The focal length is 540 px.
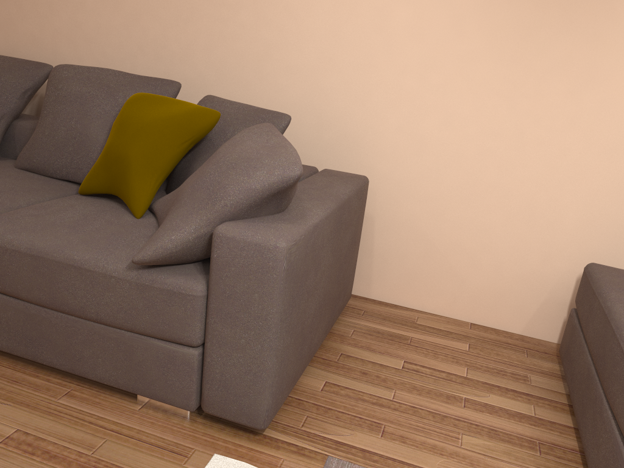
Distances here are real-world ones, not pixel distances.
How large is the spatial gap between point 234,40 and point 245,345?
1.92 metres

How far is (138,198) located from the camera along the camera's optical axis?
2.22 meters

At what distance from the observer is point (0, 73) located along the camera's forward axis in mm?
3013

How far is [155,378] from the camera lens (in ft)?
6.31

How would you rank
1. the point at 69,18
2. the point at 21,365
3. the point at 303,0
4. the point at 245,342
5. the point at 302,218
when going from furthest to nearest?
1. the point at 69,18
2. the point at 303,0
3. the point at 21,365
4. the point at 302,218
5. the point at 245,342

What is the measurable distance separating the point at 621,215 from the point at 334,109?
60.7 inches

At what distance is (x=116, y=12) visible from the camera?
125 inches

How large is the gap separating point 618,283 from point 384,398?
43.1 inches

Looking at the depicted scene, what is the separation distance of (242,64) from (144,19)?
26.3 inches

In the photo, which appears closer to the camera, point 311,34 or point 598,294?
point 598,294

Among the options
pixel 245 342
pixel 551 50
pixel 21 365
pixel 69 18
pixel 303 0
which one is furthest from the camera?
pixel 69 18

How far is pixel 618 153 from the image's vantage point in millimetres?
2584

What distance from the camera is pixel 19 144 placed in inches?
121

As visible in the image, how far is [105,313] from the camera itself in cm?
190

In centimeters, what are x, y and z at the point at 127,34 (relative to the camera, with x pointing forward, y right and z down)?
(320, -109, -118)

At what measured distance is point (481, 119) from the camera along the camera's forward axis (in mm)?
2730

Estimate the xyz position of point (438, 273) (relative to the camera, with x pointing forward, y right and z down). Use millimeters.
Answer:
(3007, 704, 222)

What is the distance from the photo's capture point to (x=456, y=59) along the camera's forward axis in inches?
106

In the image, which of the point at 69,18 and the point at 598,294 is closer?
the point at 598,294

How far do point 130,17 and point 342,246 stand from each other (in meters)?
1.94

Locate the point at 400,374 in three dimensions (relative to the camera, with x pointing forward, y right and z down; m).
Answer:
(2.42, 0.40, 0.63)

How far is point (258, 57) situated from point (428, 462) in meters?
2.21

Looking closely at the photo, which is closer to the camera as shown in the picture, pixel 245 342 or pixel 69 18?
pixel 245 342
